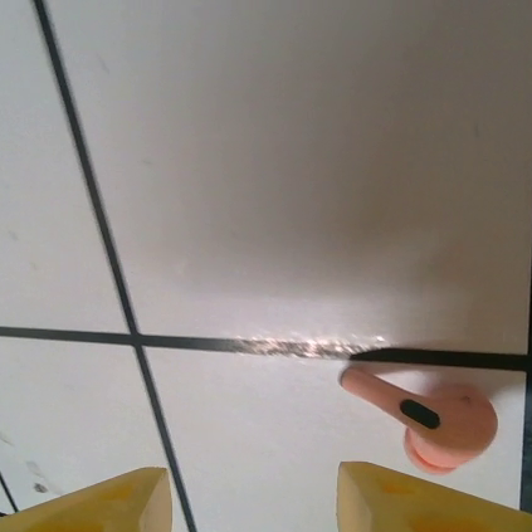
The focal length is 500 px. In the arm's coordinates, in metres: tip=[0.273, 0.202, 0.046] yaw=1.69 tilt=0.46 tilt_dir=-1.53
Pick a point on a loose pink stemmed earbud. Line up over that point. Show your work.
Loose pink stemmed earbud: pixel (433, 424)
Going straight down, the gripper lands at: (316, 388)
Error right in the picture ≈ 0.028 m
Error up in the picture ≈ 0.006 m, ignoring height (the point only appears below the landing spot because of the viewpoint)
Picture right, in the arm's axes = (cos(yaw), sin(yaw)) = (cos(1.69), sin(1.69)) = (-0.119, 0.993)
Picture up, in the arm's axes = (-sin(yaw), cos(yaw)) = (-0.993, -0.119)
Move = error right * picture right + error up * picture up = 0.028 * (-0.119, 0.993) + 0.006 * (-0.993, -0.119) = (-0.009, 0.027) m
New position = tip + move = (0.273, 0.202) + (-0.009, 0.027) = (0.264, 0.229) m
Length of the move = sqrt((-0.009)^2 + 0.027^2) = 0.028 m
Lined up before moving (within 0.02 m)? 0.028 >= 0.02, so no
